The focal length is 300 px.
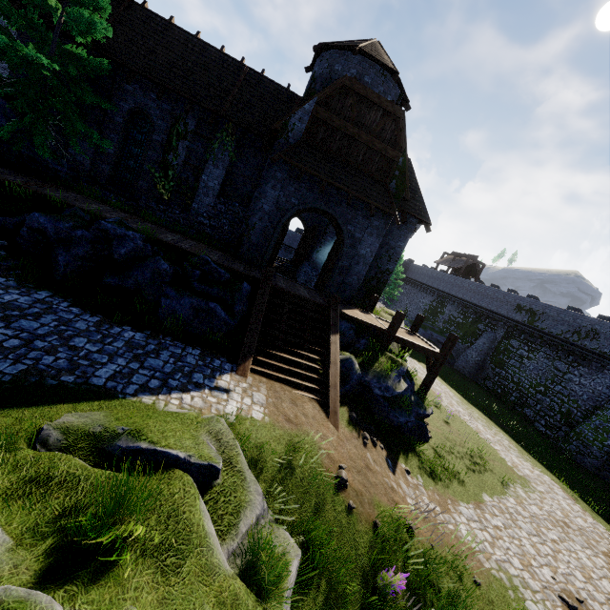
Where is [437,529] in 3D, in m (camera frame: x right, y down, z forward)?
(3.95, 6.68, 9.07)

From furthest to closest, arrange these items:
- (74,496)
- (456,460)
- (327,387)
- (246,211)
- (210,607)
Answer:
1. (246,211)
2. (456,460)
3. (327,387)
4. (74,496)
5. (210,607)

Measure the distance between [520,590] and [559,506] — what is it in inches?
317

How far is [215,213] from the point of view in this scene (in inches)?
637

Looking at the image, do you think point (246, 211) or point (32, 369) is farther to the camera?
point (246, 211)

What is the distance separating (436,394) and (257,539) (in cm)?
2043

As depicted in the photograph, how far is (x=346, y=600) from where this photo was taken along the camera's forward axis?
18.9ft

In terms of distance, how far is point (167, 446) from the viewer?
458cm

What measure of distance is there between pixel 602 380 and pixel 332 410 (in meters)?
26.4

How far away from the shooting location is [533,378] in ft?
93.0

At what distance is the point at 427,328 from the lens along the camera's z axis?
124ft

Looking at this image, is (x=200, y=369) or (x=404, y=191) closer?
(x=200, y=369)

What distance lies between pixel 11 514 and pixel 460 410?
75.9 ft

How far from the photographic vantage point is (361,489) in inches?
306

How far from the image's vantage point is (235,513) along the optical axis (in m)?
4.59

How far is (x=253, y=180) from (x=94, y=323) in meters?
11.2

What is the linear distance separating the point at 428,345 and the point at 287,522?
11.6 metres

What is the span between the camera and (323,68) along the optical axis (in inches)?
648

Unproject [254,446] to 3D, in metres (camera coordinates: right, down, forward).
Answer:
(-1.08, 2.99, 6.45)

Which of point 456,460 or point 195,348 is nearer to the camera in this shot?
point 195,348

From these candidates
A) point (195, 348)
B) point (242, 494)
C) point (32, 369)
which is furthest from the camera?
point (195, 348)

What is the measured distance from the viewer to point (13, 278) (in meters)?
8.38

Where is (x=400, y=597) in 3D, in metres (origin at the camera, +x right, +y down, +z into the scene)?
(2.03, 6.18, 6.45)
